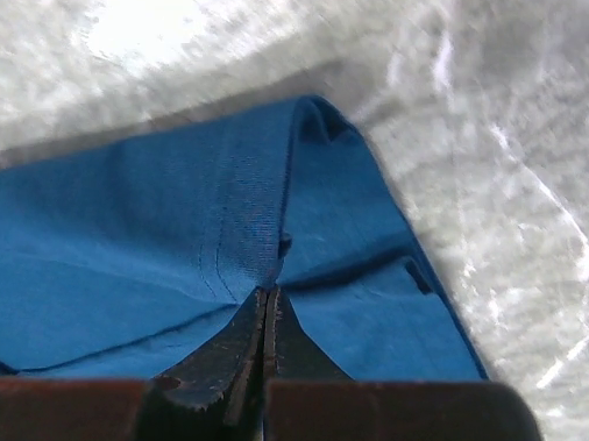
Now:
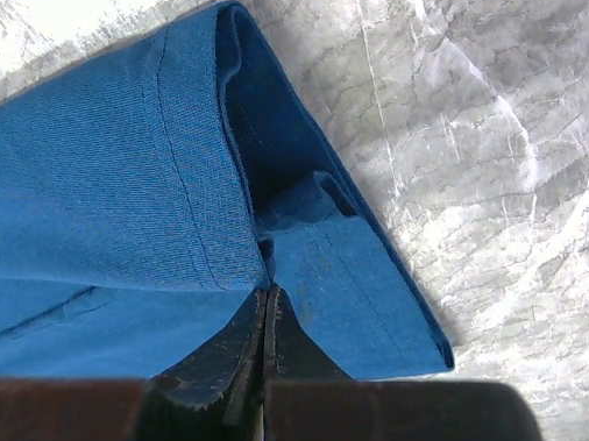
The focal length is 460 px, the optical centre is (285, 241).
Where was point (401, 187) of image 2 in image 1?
[470, 270]
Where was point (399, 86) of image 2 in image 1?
[479, 195]
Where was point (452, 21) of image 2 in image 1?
[529, 153]
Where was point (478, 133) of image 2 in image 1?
[543, 234]
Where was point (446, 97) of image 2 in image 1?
[518, 205]
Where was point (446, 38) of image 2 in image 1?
[522, 164]
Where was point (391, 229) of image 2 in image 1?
[458, 302]
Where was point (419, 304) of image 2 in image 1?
[475, 363]
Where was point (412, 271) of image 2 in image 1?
[472, 336]
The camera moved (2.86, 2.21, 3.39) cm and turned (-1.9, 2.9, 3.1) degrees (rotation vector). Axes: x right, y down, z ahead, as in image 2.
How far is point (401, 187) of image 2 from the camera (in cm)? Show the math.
In image 1: (470, 270)
Lens distortion: small
Corrected for the turn = (470, 270) rotated by (1.9, -2.9, -3.1) degrees = (444, 245)
Parallax in y = 245 - 187 = 58 px
Pixels from centre = 245 - 241 = 4 px
Depth = (focal length * move down - pixels from centre * move ahead) / parallax = (460 * 2.21 - 4 * 3.39) / 58 = (1016.6 - 13.56) / 58 = 1003.04 / 58 = 17.3 cm
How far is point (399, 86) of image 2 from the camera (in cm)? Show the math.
In image 1: (479, 195)
Lens distortion: small
Corrected for the turn = (479, 195) rotated by (1.9, -2.9, -3.1) degrees = (450, 171)
Parallax in y = 171 - 86 = 85 px
Pixels from centre = 171 - 241 = -70 px
Depth = (focal length * move down - pixels from centre * move ahead) / parallax = (460 * 2.21 - (-70) * 3.39) / 85 = (1016.6 - (-237.3)) / 85 = 1253.9 / 85 = 14.8 cm
